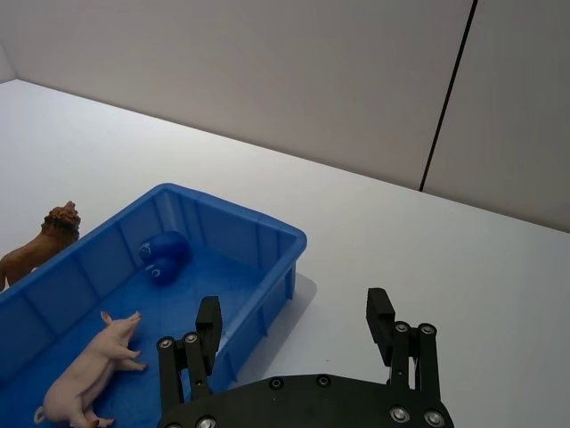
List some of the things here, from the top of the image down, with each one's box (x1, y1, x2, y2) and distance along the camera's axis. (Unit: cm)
- blue plastic bin: [0, 184, 306, 428], 37.0 cm
- brown lion figurine: [0, 202, 80, 292], 34.7 cm
- blue toy: [138, 231, 191, 284], 35.1 cm
- pink pig figurine: [34, 311, 148, 428], 24.2 cm

